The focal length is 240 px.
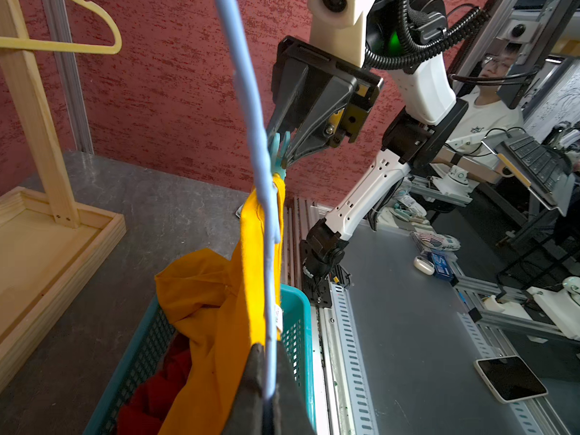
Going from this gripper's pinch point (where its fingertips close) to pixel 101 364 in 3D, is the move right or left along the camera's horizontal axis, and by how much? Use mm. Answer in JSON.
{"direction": "left", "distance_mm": 296}

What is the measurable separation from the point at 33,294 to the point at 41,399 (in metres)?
0.176

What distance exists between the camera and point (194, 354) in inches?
12.78

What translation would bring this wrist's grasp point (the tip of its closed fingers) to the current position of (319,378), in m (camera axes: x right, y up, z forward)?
(0.063, -0.239, 0.382)

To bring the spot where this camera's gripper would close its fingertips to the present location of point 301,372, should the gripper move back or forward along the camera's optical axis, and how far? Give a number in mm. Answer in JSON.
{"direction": "forward", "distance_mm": 285}

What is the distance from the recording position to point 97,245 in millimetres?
460

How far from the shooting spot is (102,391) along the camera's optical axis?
0.345m

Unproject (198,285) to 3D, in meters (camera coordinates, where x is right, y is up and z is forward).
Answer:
(-0.150, -0.104, 0.387)

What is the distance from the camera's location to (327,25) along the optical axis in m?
0.198

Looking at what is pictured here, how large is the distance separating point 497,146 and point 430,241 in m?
0.405

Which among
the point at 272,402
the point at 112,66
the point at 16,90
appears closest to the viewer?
the point at 272,402

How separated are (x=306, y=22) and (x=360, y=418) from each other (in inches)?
31.66

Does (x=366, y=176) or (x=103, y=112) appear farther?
(x=103, y=112)

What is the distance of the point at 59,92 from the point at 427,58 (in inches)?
34.92

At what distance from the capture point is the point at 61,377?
13.30 inches

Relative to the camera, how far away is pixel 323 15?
177mm

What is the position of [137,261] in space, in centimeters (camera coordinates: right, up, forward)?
(-34.2, -9.3, 51.7)

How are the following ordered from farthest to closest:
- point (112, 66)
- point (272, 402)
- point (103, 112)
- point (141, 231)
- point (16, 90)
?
point (103, 112), point (112, 66), point (141, 231), point (16, 90), point (272, 402)

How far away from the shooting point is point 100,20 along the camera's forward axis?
577mm

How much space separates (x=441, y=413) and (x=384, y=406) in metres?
0.122

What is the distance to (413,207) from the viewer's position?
3.526 feet

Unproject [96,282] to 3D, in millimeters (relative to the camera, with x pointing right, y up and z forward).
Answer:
(-388, -123, 454)

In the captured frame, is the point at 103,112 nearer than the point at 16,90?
No

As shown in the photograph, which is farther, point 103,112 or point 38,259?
point 103,112

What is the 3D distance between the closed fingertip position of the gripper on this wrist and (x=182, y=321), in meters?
0.328

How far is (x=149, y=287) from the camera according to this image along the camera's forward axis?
19.15 inches

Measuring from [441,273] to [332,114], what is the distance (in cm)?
76.7
